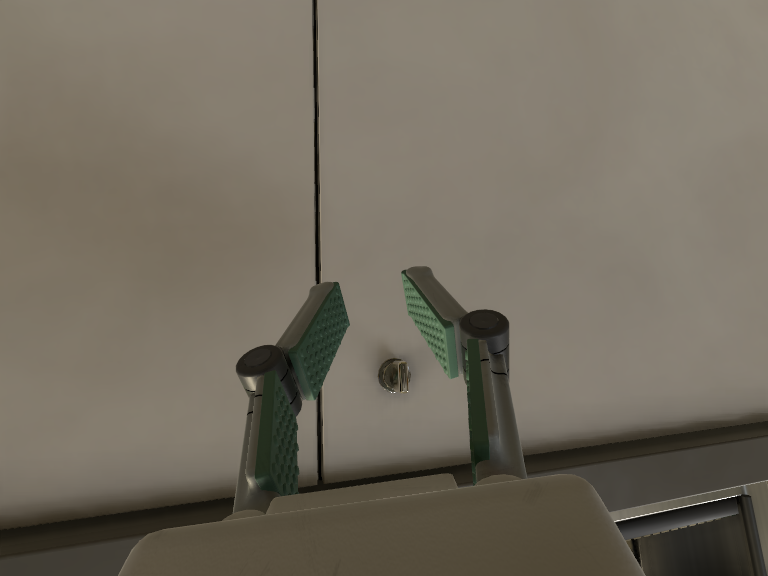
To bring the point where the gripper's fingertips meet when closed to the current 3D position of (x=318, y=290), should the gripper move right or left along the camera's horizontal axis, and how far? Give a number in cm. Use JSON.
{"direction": "left", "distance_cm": 2.5}

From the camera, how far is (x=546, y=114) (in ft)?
1.232

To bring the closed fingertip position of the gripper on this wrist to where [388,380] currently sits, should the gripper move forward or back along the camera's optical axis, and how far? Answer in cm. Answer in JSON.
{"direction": "forward", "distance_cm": 11.5}

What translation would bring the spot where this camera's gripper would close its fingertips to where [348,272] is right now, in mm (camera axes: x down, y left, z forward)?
(-22, 25, 131)

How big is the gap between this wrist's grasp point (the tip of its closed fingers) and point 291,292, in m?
0.135

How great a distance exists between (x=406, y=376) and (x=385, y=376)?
2.2cm

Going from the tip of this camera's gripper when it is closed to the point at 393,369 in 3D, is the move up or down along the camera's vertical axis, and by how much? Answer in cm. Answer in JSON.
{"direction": "down", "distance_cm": 5.4}

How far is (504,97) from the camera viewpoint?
0.365 m

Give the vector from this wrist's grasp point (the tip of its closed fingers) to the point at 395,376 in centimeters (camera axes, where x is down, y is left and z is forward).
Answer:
(5.8, -1.3, 10.7)

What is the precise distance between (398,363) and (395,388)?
0.021 m

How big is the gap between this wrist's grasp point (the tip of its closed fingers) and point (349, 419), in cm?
14.6

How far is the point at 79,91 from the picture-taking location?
0.260m

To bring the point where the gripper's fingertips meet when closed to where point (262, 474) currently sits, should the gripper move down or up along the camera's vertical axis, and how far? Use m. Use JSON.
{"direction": "down", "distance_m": 0.034}

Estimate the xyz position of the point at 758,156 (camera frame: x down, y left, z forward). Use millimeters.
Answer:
(-173, -492, 457)

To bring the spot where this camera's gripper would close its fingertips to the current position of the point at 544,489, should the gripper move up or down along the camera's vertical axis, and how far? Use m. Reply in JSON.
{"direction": "down", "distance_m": 0.022}

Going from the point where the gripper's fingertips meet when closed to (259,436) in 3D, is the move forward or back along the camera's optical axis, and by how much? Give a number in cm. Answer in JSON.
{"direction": "back", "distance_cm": 6.8}

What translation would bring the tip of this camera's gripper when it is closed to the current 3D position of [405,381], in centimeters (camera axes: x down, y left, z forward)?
(6.0, -2.0, 9.9)

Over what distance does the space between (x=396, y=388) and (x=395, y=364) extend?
0.058 ft

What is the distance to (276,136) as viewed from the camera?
29.4cm

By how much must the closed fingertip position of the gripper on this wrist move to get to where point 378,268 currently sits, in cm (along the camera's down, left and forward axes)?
(-2.6, 0.1, 13.8)
